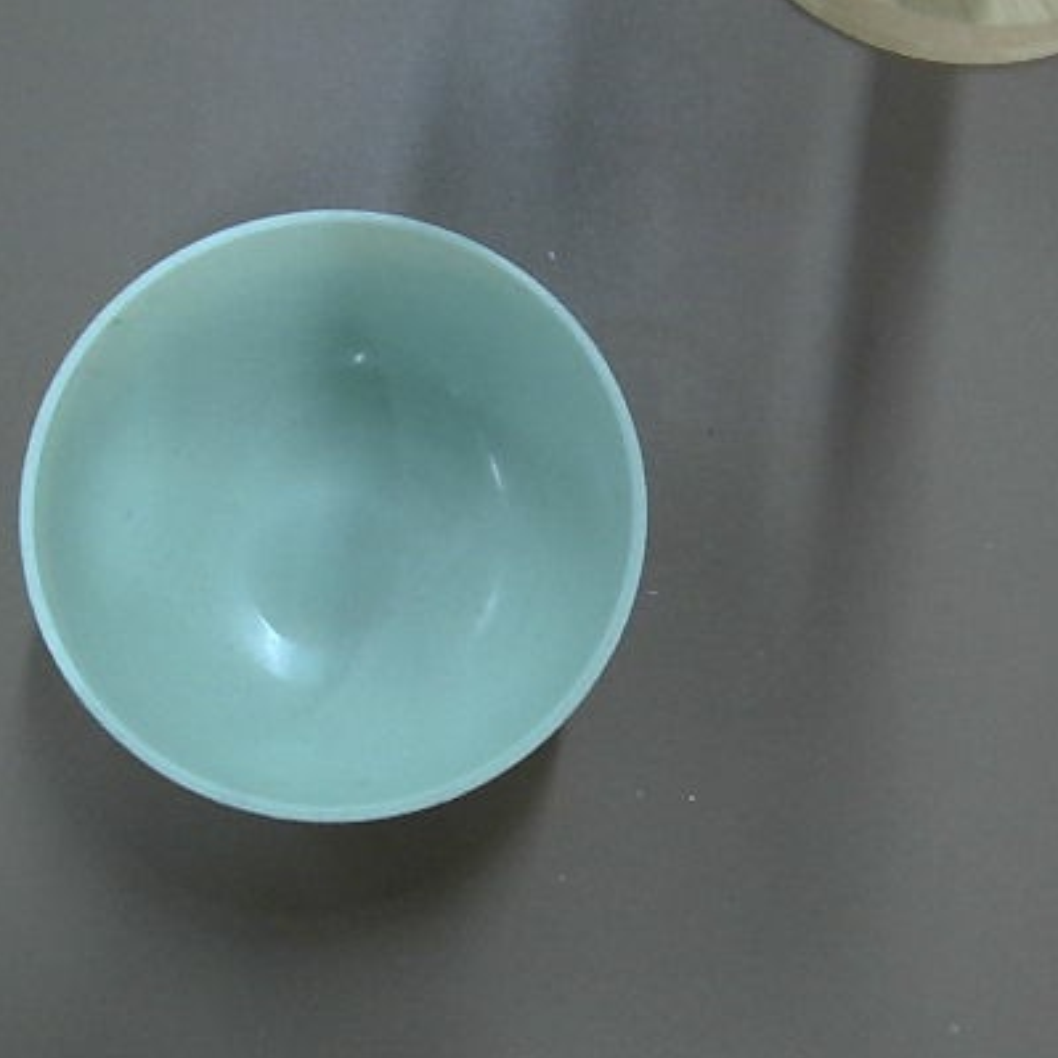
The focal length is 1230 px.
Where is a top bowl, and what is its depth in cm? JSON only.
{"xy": [335, 483], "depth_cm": 31.8}
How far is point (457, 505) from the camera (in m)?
0.316
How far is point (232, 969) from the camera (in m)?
0.298
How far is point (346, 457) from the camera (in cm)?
31.9
